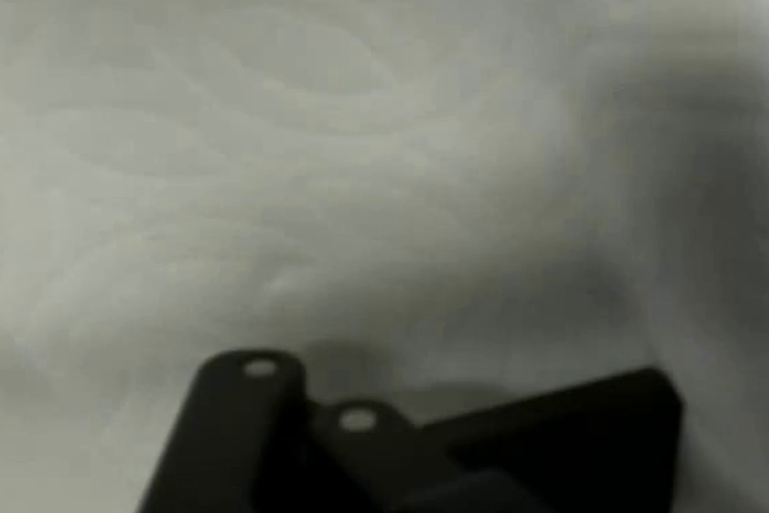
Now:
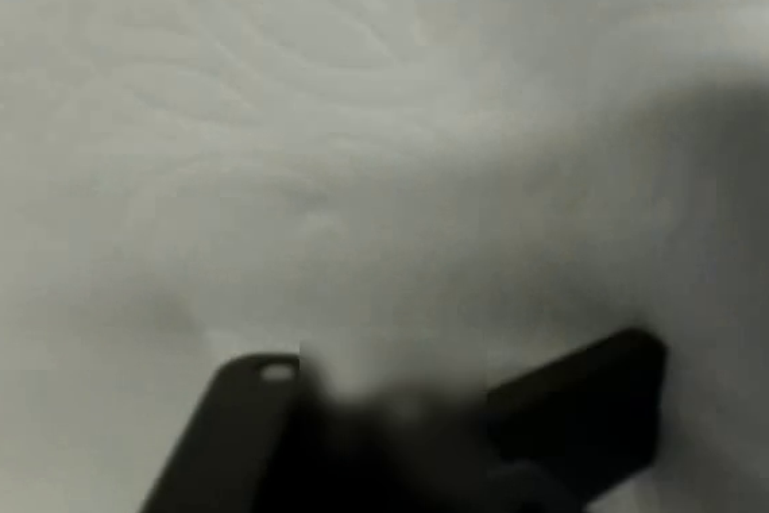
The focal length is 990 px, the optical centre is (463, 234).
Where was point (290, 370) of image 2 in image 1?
on the gripper
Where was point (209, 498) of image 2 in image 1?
on the gripper
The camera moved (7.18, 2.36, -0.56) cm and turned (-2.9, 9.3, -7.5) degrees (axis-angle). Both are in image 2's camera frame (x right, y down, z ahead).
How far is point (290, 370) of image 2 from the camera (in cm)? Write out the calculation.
In image 1: it moves with the camera, so can't triangulate
Depth ≈ 12.6 cm
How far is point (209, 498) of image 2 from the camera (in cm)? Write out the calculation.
In image 1: it moves with the camera, so can't triangulate
Depth ≈ 10.1 cm
